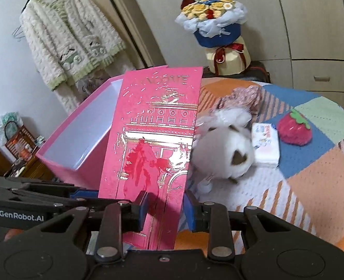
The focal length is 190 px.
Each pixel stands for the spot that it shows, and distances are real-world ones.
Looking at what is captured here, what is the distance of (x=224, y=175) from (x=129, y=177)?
5.21 inches

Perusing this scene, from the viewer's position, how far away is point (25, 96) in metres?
1.199

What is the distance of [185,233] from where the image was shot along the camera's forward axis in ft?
0.755

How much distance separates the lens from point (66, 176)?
0.287 metres

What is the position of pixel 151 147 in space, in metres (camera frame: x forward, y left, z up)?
(0.152, 0.016, -0.006)

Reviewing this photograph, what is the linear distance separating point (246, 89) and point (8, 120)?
1.495 metres

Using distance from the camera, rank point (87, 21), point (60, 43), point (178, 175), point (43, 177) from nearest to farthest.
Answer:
point (178, 175) < point (60, 43) < point (87, 21) < point (43, 177)

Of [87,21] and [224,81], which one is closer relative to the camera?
[224,81]

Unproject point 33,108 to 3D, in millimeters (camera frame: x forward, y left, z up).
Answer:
(1274, 1120, 283)

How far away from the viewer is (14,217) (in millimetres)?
84

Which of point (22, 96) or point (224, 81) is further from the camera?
point (22, 96)

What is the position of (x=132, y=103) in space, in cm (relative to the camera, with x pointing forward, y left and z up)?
(16.6, 3.5, 3.2)

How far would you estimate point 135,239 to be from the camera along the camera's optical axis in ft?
0.462

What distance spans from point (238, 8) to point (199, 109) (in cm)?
47.6

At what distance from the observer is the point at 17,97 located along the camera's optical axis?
3.738 ft

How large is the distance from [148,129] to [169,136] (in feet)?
0.064

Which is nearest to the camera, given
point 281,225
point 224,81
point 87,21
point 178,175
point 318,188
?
point 281,225

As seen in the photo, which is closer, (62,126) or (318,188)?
(318,188)

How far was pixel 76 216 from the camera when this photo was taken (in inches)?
2.99

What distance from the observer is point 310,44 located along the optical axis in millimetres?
664

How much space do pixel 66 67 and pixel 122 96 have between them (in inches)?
38.78

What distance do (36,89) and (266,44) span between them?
1642mm

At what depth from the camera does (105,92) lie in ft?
1.625
